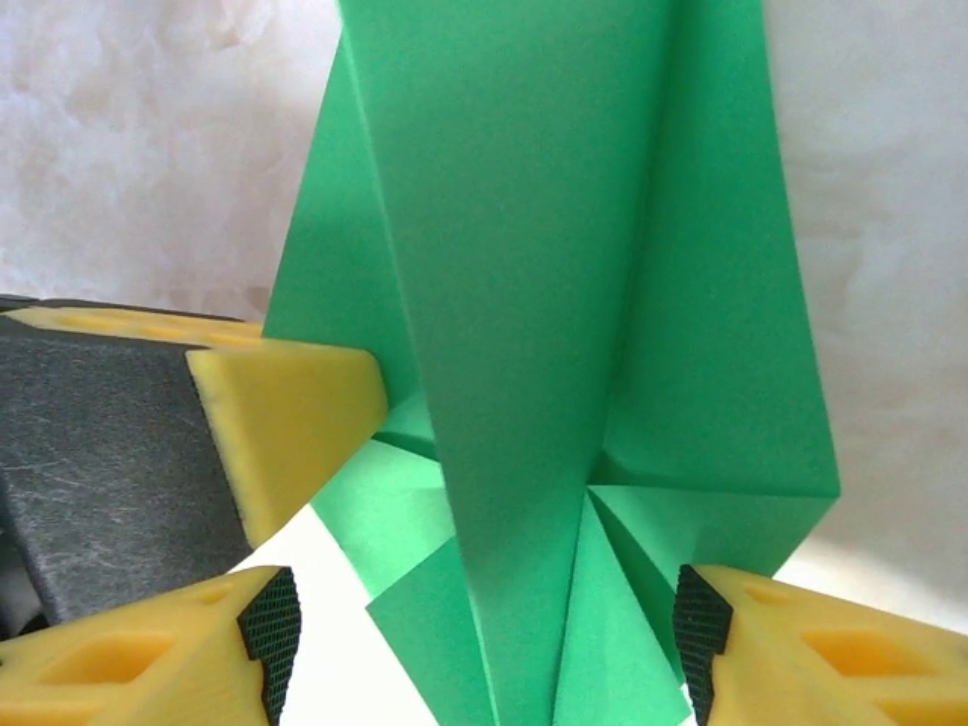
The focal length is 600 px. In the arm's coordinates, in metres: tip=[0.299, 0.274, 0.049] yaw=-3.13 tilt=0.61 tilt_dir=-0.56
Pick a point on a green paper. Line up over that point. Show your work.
Green paper: pixel (616, 681)
Where the gripper would land: (535, 553)
Offset right in the image ≈ 0.014 m
Offset up in the image ≈ -0.025 m
Image right, in the arm's axes = (cos(yaw), sin(yaw)) = (cos(-3.13), sin(-3.13)) = (-1.000, -0.012)
Image up, in the arm's axes = (-sin(yaw), cos(yaw)) = (0.012, -1.000)
Move = offset right × image right + offset up × image up = 0.014 × (-1.000, -0.012) + (-0.025) × (0.012, -1.000) = (-0.014, 0.025) m
New position = tip + move = (0.299, 0.274) + (-0.014, 0.025) = (0.285, 0.299) m
Distance to move = √((-0.014)² + 0.025²) = 0.029 m
Lined up before moving (within 0.02 m)? 0.029 ≥ 0.02, so no
